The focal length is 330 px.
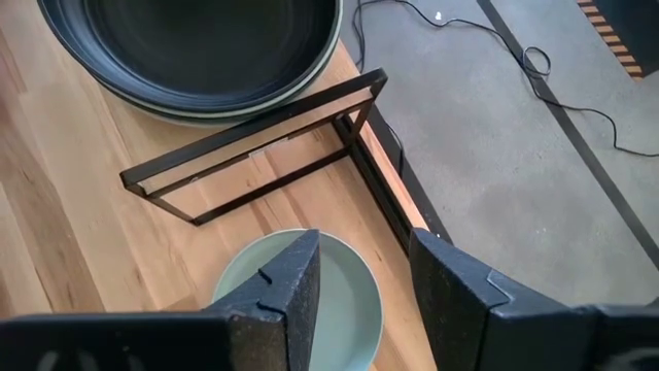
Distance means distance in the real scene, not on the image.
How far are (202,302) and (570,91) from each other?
1.96m

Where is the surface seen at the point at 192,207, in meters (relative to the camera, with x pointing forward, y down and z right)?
(0.387, 0.025, -0.166)

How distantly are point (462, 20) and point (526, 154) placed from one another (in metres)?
0.73

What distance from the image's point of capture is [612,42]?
1807mm

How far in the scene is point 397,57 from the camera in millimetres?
1542

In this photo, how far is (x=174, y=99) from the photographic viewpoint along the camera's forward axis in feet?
0.76

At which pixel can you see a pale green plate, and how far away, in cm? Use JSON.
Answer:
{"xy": [346, 301], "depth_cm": 39.2}

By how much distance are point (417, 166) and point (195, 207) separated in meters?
1.16

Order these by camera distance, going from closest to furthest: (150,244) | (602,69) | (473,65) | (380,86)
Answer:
(380,86) < (150,244) < (473,65) < (602,69)

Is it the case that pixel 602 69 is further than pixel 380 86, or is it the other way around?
pixel 602 69

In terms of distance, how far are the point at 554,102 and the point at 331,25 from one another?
1.77m

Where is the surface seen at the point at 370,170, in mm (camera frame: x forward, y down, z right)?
(421, -20, 43)

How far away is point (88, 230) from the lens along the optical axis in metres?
0.36

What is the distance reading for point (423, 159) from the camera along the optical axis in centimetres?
143.4

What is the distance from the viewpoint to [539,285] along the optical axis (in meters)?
1.38

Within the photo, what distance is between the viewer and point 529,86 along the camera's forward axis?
1635 millimetres

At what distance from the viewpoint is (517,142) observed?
5.048 ft

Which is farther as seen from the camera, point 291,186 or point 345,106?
point 291,186
